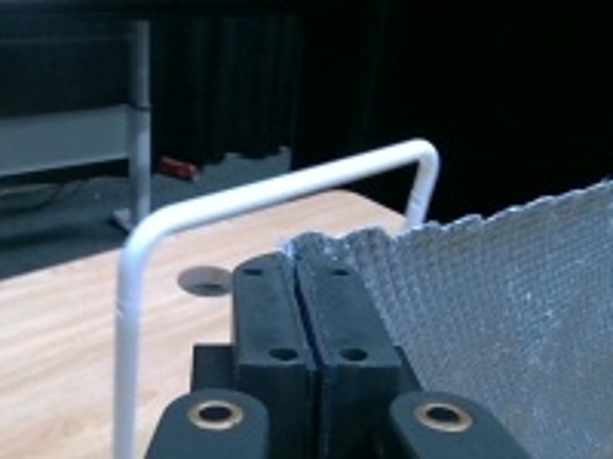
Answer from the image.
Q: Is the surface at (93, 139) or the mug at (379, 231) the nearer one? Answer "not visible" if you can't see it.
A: not visible
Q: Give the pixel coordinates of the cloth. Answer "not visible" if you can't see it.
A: (559, 319)
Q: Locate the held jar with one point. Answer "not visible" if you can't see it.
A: not visible
